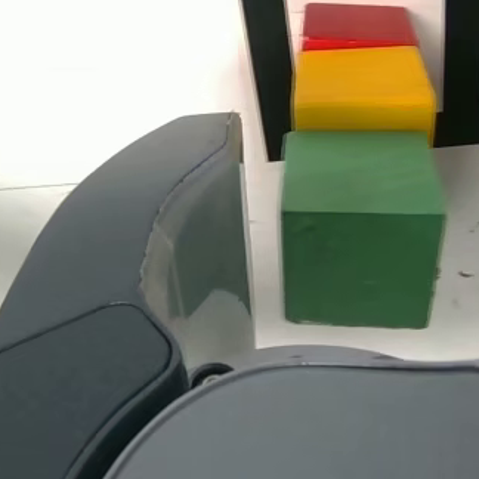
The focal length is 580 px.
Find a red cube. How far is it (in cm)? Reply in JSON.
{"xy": [334, 25], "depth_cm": 21.1}
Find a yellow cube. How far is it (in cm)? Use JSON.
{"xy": [374, 87], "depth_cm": 17.5}
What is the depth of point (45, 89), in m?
0.27
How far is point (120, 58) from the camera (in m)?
0.26
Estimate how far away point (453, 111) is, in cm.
25.1
